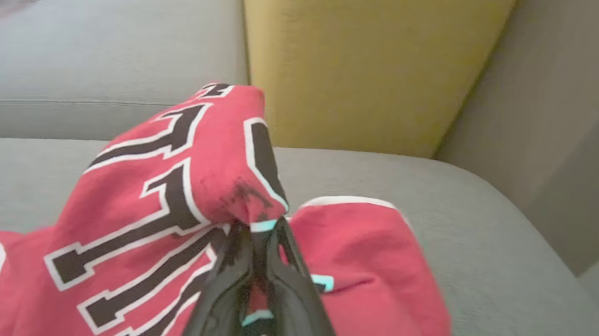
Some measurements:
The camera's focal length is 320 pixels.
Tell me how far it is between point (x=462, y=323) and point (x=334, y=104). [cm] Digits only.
32.4

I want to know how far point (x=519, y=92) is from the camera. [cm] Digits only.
46.4

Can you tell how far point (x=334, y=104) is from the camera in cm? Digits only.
48.1

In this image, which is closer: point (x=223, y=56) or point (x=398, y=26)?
point (x=398, y=26)

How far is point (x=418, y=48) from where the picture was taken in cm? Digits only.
44.4

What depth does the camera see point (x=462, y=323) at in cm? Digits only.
24.3

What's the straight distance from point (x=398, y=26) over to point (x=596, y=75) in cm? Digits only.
21.2

